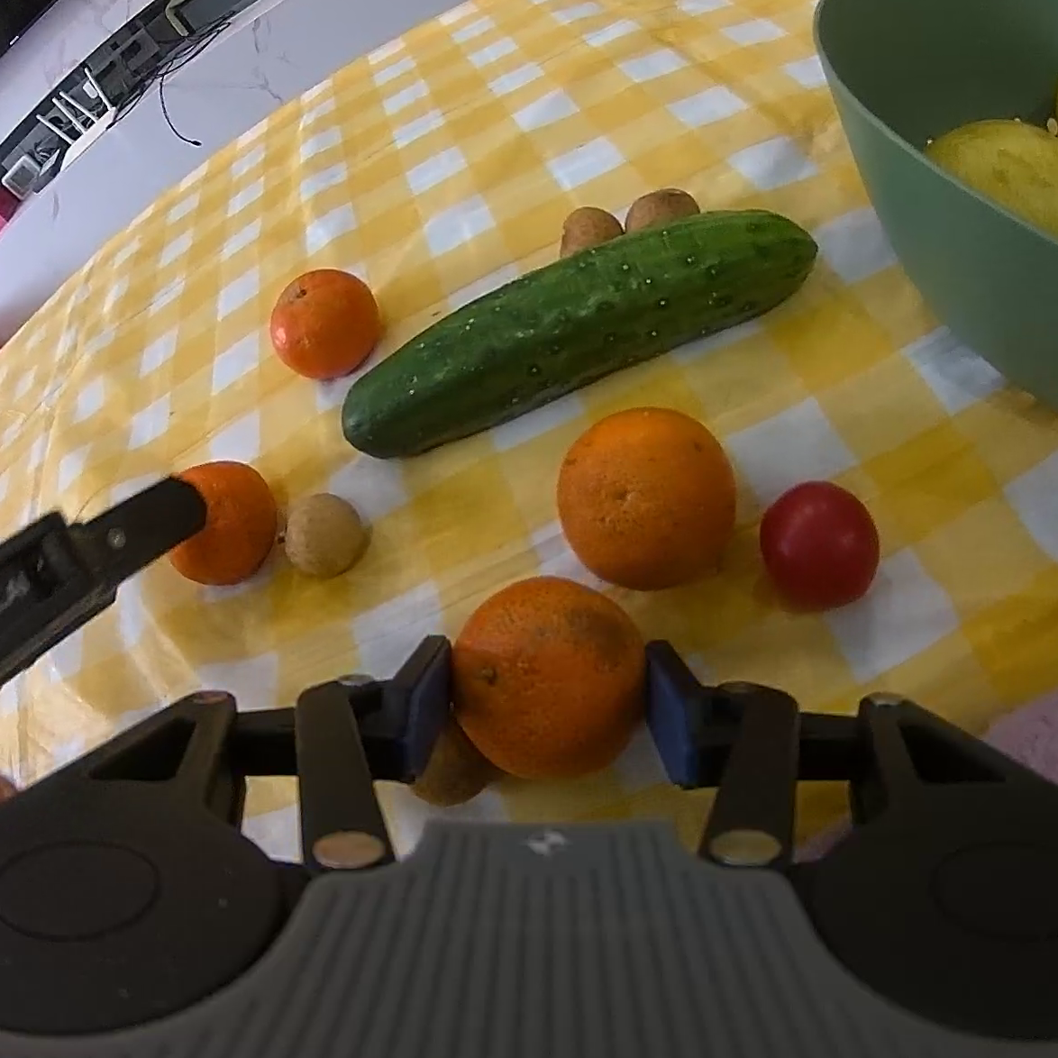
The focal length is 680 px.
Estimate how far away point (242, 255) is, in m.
0.340
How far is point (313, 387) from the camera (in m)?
0.258
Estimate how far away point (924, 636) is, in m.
0.143
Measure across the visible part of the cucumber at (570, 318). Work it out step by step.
Actual size ≈ 3.7 cm
Endpoints: (548, 265), (596, 379)
Size in pixels = √((596 − 548)² + (379 − 265)²) = 124 px
